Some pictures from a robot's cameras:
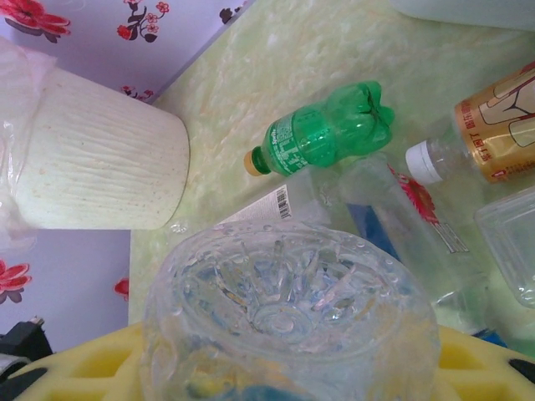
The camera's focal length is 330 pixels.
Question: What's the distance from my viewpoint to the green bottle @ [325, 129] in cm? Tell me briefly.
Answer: Roughly 27.1cm from the viewpoint.

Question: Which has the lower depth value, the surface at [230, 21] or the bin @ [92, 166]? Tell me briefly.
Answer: The bin @ [92, 166], it seems.

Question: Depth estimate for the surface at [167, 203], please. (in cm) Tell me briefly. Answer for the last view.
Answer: Somewhere near 53.0cm.

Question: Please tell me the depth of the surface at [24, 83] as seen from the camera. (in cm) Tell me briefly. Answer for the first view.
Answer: Somewhere near 31.3cm.

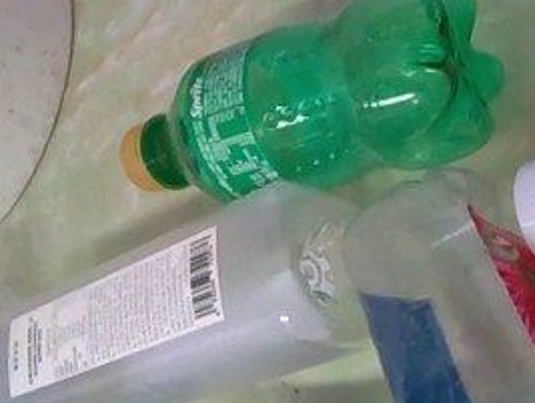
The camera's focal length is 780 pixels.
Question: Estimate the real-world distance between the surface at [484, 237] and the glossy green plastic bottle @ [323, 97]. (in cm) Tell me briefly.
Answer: Around 7.4cm, point to point.

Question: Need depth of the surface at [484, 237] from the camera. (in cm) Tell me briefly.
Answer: Roughly 20.4cm from the viewpoint.

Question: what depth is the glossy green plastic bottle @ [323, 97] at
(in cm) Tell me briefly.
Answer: 24.9cm from the camera.

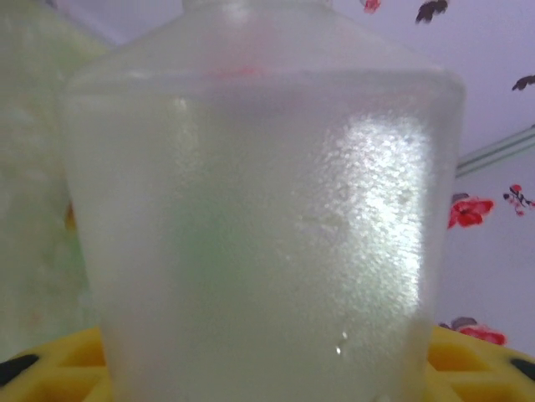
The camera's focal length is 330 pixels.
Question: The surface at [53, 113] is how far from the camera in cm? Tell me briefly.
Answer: Roughly 32.1cm.

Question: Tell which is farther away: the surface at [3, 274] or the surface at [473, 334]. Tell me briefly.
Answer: The surface at [473, 334], it's more distant.

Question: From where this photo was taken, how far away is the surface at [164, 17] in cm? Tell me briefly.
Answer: About 42.2cm.

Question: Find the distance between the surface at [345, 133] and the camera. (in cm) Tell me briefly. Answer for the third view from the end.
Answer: I'd say 26.5cm.

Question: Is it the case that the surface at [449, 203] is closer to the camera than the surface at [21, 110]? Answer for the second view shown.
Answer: Yes.

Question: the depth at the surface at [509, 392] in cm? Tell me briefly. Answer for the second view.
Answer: It's roughly 18.8cm from the lens.

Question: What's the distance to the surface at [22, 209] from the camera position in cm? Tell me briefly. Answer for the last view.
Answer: 26.7cm from the camera.

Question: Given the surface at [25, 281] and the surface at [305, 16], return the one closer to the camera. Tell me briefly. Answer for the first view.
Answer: The closer one is the surface at [305, 16].

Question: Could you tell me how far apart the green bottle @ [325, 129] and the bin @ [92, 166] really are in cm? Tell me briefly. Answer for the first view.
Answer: ~28.5cm

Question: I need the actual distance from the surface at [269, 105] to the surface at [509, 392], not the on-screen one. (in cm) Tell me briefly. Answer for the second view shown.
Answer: That's roughly 12.3cm.

